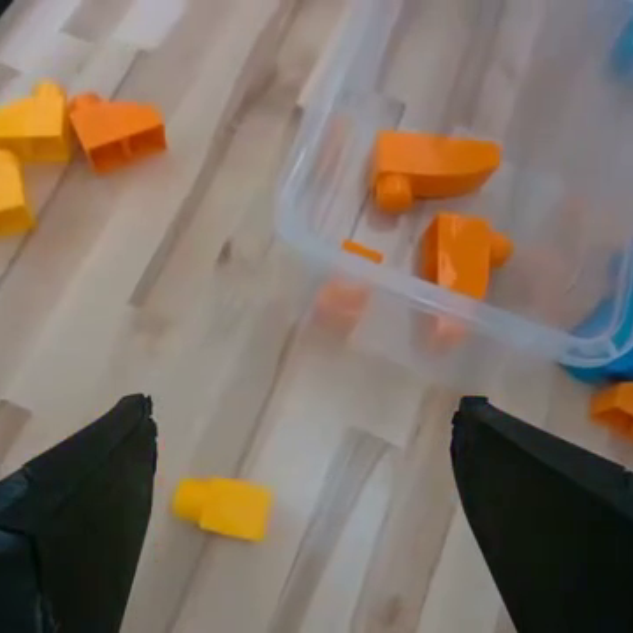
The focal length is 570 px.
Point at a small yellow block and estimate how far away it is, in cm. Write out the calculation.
Position in the image: (220, 507)
Opposite edges: (175, 493), (269, 516)
Size in pixels = √((269 - 175)² + (516 - 493)²) = 97 px
Physical size ≈ 5.9 cm
Distance from the camera = focal length × physical size / size in pixels = 570 × 5.9 / 97 = 34.7 cm
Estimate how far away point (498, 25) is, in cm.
53.1
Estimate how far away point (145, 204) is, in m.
0.441
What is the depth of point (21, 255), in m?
0.419
